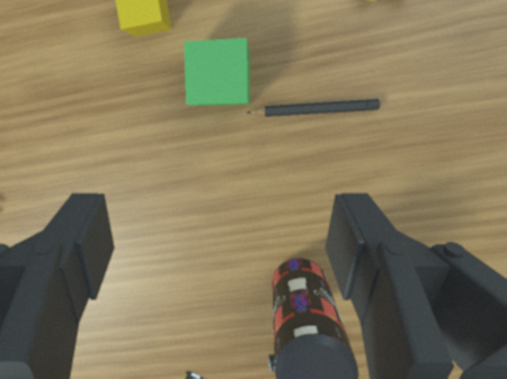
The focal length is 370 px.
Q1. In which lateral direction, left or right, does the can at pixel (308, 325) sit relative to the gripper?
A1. Right.

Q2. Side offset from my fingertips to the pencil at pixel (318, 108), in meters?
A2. Right 0.089 m.

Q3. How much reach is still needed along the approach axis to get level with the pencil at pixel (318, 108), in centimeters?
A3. About 21.3 cm.

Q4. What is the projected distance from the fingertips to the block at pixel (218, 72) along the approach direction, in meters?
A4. About 0.196 m.

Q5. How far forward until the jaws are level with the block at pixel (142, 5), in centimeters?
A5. About 24.3 cm.

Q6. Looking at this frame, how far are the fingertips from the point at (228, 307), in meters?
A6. About 0.284 m.

